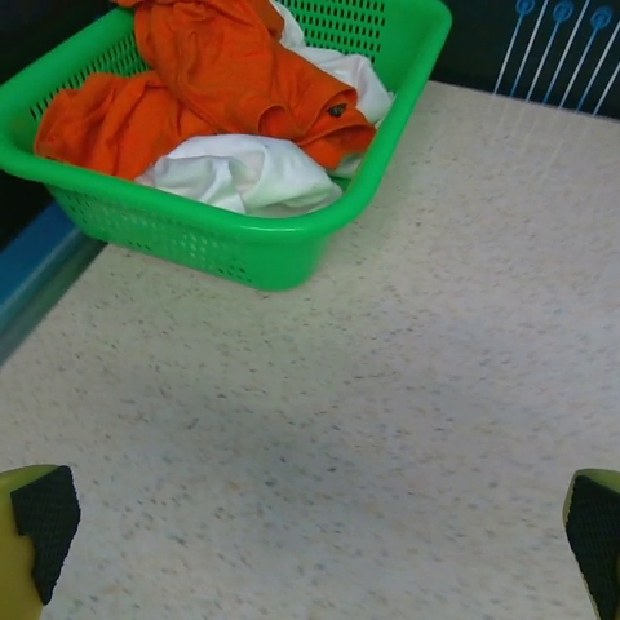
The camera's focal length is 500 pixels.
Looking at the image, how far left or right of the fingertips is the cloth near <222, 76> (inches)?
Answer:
2.9 to the left
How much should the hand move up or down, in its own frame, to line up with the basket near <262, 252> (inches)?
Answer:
1.4 down
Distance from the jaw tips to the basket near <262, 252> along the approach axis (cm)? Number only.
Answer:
22.2
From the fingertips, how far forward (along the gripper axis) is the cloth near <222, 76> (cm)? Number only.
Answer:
35.2
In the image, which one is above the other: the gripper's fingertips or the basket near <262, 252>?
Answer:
the basket near <262, 252>
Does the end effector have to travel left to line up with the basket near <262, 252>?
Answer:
yes
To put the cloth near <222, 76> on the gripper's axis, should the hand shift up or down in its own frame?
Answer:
up
